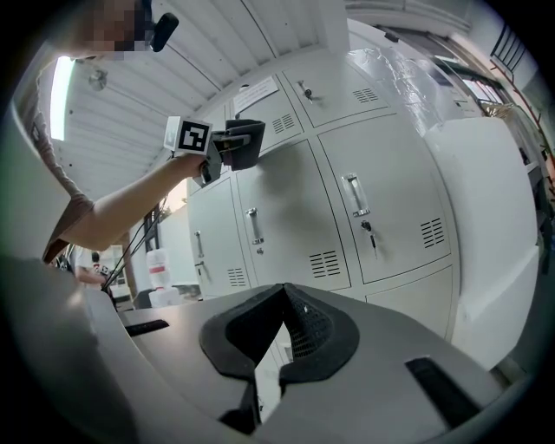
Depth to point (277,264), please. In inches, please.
13.9 in
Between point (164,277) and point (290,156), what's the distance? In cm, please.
175.2 cm
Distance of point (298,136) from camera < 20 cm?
no
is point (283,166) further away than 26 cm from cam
yes
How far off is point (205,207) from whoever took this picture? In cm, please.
48.1 cm
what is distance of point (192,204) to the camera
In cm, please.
52.3 cm
